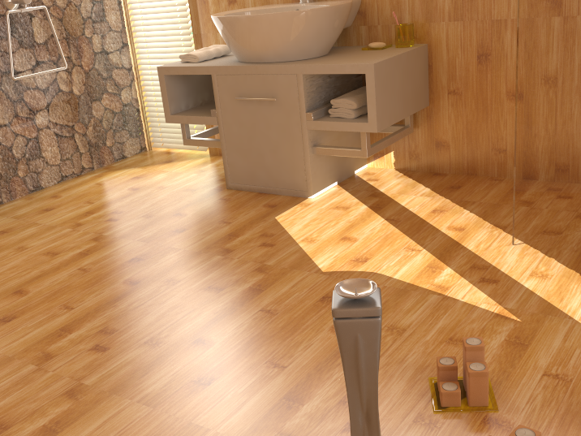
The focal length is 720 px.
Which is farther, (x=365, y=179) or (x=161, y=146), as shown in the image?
(x=161, y=146)

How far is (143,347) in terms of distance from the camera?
2.01 m

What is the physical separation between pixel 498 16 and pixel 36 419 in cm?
230

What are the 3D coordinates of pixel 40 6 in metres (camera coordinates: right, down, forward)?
(-1.19, -1.01, 3.44)

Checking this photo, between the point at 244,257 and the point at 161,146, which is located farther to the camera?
the point at 161,146

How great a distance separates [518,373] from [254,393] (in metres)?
0.64

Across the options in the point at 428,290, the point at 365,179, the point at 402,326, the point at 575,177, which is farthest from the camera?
the point at 365,179

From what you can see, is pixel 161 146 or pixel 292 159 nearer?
pixel 292 159

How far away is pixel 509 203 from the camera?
284cm

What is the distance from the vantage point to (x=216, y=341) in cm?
201

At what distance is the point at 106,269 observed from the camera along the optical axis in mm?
2587

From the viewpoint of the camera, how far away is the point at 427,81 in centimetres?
319

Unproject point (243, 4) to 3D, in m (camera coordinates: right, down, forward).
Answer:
(-0.23, -1.05, 3.60)

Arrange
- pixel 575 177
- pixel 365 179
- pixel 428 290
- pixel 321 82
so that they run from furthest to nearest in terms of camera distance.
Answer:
pixel 365 179 → pixel 321 82 → pixel 575 177 → pixel 428 290

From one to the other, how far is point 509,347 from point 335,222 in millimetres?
1102

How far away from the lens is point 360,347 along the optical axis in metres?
1.14

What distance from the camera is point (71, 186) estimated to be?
3721mm

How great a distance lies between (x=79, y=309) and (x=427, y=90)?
1782mm

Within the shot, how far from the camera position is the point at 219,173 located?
3.67 metres

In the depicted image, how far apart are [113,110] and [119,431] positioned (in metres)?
2.69

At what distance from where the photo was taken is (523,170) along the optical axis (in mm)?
2309

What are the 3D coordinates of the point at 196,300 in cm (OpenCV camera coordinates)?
(-30, 26, 227)

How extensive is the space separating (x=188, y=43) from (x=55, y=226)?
4.36ft
